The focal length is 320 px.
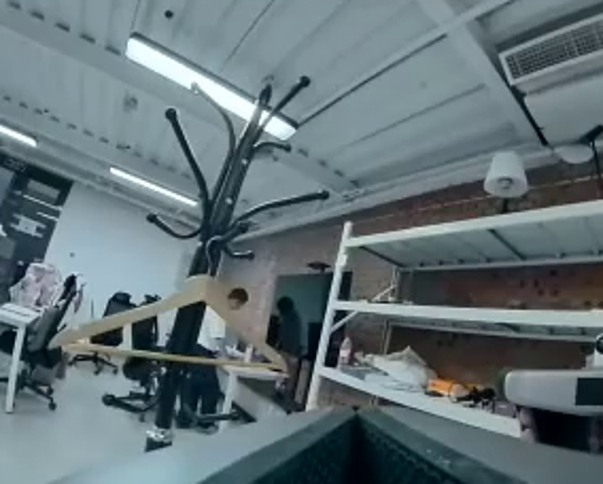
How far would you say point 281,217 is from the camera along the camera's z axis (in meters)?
4.569

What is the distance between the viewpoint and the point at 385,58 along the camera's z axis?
1.783 m

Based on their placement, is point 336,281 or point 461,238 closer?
point 461,238

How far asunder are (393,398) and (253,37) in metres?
2.260

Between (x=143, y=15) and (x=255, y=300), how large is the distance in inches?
134.59

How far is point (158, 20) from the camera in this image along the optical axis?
188.4 cm

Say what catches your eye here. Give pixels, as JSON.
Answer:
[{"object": "hanger", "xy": [173, 319]}]

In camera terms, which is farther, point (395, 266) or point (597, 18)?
point (395, 266)

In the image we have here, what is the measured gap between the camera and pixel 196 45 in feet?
6.786

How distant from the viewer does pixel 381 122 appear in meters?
2.392

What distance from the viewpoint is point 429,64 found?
1724 mm

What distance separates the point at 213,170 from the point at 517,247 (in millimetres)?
3559

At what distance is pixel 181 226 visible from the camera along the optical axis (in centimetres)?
549.8

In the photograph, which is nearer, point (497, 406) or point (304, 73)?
point (497, 406)

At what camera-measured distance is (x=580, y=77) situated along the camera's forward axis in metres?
1.124

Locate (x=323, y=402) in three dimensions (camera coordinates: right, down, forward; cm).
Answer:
(17.0, 140.6, 261.8)

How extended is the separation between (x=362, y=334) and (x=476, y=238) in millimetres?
1311

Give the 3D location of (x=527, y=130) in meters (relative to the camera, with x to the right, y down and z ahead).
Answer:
(1.394, -0.724, 1.663)
